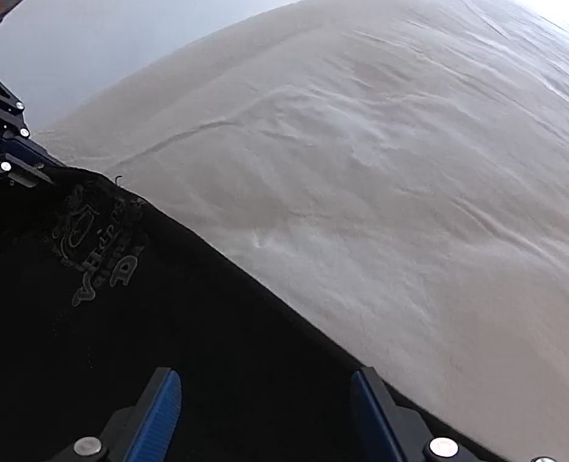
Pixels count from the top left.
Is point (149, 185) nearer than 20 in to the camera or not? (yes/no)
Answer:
Yes
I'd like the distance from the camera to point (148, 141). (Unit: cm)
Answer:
Maybe 33.1 cm.
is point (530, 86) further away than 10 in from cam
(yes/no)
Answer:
Yes
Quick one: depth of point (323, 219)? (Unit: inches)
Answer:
Looks like 10.9 in.
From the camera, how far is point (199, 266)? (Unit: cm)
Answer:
Somewhere near 21.2 cm.
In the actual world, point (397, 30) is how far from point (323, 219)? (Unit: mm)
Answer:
It comes to 393 mm.
